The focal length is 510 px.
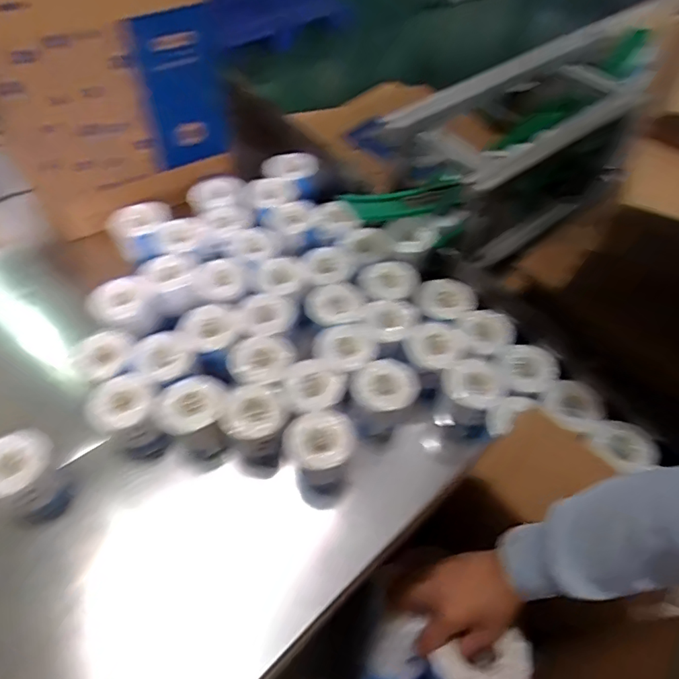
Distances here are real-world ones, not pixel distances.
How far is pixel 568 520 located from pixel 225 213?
2.926 feet

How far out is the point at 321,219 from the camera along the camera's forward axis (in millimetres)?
1097

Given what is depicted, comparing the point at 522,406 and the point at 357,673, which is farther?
the point at 522,406

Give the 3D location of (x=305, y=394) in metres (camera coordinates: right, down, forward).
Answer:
(-0.056, 0.091, 0.839)

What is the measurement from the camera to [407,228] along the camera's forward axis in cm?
103.6

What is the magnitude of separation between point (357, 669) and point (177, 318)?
25.41 inches

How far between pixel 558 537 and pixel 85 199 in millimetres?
1080

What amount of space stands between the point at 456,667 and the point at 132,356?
64.9 cm

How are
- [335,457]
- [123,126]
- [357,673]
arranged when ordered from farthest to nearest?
[123,126]
[335,457]
[357,673]

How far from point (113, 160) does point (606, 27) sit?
1299 millimetres

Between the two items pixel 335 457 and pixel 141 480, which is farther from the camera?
pixel 141 480

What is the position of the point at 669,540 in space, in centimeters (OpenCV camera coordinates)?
(24.4, 14.8, 37.7)

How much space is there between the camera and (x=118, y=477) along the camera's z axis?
0.897m

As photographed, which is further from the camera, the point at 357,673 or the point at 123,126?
the point at 123,126

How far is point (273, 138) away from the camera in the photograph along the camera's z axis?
4.572ft

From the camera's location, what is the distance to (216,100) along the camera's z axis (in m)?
1.145

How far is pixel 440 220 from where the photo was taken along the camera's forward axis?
3.479 ft

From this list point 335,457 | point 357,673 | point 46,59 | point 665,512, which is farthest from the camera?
point 46,59

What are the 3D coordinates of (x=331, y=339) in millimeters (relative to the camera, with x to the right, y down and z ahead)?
(-14, 1, 893)

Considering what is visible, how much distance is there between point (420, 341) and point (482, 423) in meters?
0.181

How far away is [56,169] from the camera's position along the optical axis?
1023mm

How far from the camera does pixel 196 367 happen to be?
88.6 cm

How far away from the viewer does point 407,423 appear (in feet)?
3.105
